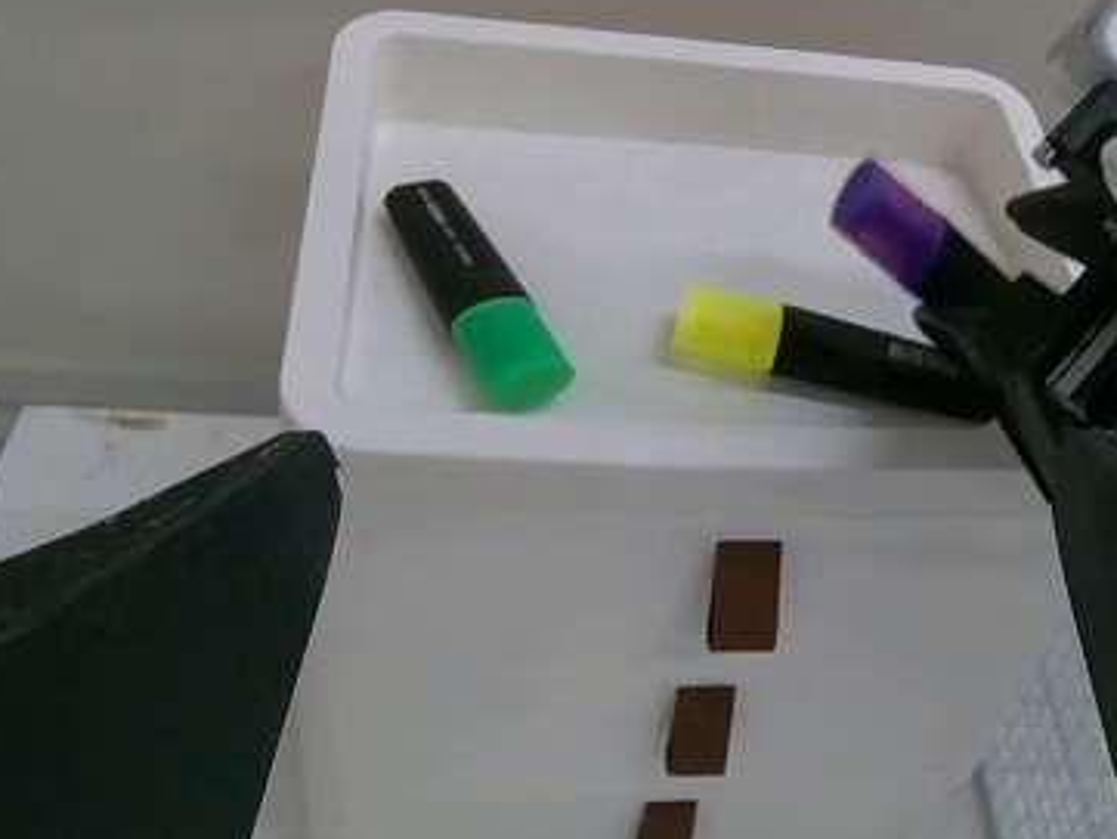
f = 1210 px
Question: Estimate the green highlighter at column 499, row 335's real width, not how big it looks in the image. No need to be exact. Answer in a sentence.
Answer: To fit around the green highlighter at column 499, row 335, the fingers should spread 25 millimeters.

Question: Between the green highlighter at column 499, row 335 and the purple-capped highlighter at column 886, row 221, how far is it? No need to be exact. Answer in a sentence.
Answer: The segment joining the purple-capped highlighter at column 886, row 221 and the green highlighter at column 499, row 335 has a length of 116 millimeters.

